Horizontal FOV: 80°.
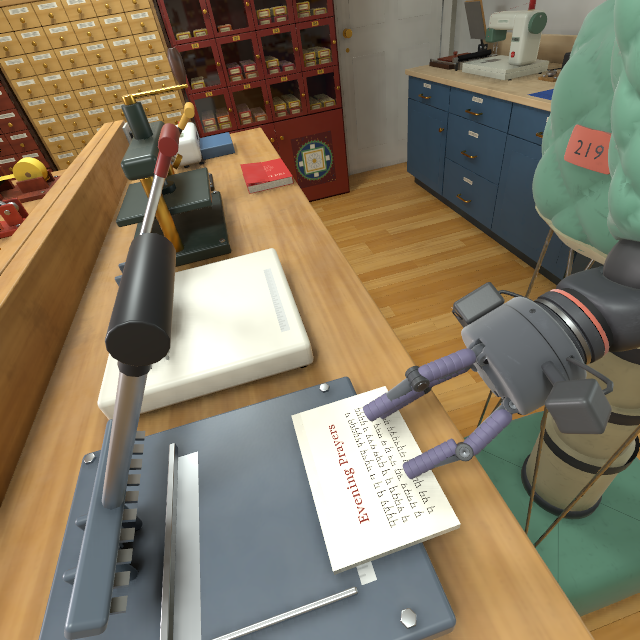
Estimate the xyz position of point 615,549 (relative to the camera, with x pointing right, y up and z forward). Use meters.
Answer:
(0.663, -0.515, 0.853)

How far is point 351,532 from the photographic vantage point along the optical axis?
0.30 m

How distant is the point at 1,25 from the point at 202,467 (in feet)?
9.22

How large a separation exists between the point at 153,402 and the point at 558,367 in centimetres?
41.8

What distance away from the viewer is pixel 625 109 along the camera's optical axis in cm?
24.2

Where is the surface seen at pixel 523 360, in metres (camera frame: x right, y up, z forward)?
(0.146, -0.029, 0.273)

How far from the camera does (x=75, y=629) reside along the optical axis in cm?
21.4

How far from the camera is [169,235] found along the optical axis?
0.71m

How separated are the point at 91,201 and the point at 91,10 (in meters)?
1.96

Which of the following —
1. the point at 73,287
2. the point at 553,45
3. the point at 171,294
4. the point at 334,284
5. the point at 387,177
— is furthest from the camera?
the point at 387,177

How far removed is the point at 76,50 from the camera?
2.13m

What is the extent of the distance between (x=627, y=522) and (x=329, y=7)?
2.82 meters

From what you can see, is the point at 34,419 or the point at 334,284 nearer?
the point at 34,419

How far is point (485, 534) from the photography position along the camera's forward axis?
1.059 feet

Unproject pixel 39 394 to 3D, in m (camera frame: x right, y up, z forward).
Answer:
(-0.378, -0.100, 0.512)

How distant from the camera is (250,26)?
2.25m

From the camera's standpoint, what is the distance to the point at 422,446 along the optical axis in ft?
1.28

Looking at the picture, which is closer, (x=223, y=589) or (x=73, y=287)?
(x=223, y=589)

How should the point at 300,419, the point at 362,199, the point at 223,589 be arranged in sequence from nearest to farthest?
the point at 223,589
the point at 300,419
the point at 362,199

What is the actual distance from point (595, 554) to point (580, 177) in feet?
2.80

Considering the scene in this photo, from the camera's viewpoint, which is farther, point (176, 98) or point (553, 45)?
point (176, 98)

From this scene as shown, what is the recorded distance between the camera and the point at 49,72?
2.15 meters

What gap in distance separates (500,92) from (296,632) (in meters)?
2.14
